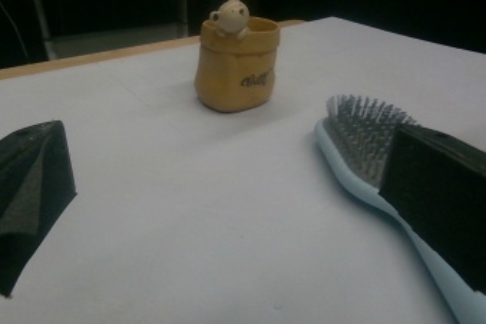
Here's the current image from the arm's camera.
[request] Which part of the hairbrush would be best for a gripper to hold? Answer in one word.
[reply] Handle
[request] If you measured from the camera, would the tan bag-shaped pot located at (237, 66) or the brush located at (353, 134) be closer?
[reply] The brush.
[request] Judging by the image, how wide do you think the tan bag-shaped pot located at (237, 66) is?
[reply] 7.4 cm.
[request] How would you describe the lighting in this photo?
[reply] Rather dim
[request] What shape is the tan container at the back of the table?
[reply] It is shaped like a small open sack with a folded rim.
